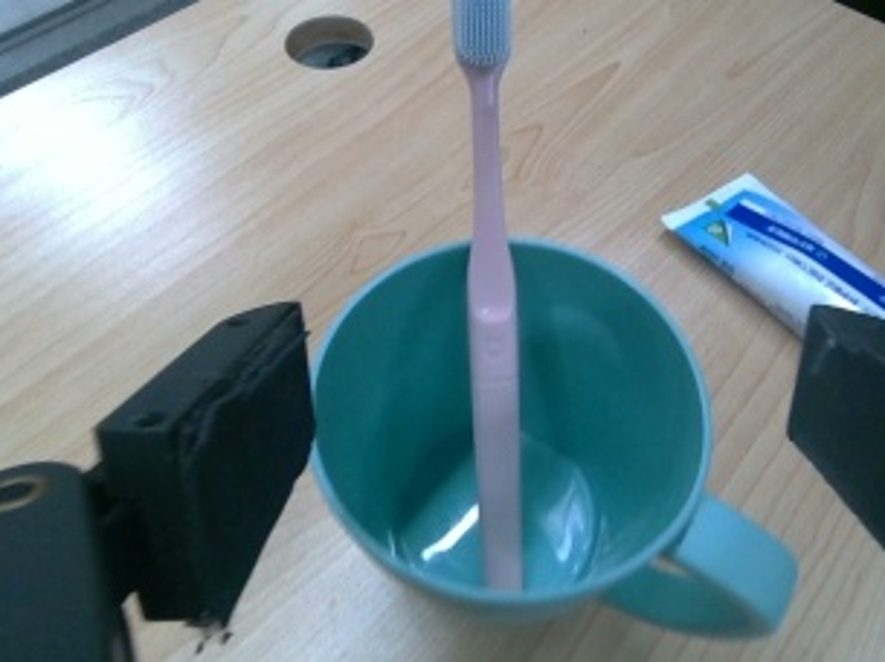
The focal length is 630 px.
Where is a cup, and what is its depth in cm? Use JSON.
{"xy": [378, 436], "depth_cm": 18.2}
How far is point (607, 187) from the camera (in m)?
0.308
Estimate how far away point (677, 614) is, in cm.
17.1
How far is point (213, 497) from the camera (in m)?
0.073
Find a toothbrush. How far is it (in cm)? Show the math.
Location: (494, 364)
Edges: (467, 296), (514, 295)
Size in the image = √((514 − 467)² + (296 − 295)²) = 47 px
Actual size ≈ 1.1 cm
Distance = focal length × actual size / size in the image = 630 × 1.1 / 47 = 14.7 cm
